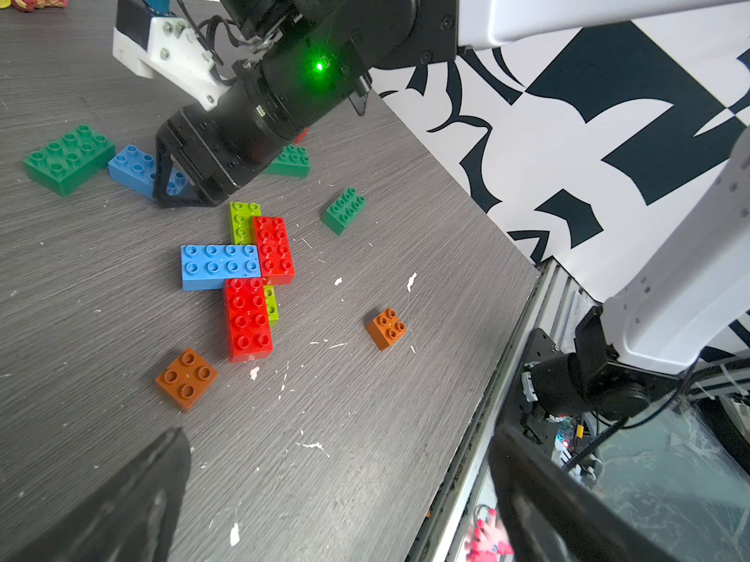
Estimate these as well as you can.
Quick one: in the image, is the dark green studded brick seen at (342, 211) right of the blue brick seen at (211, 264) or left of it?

right

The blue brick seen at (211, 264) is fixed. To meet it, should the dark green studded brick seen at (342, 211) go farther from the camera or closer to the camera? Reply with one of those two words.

closer

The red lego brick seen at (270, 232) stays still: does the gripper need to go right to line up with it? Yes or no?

No

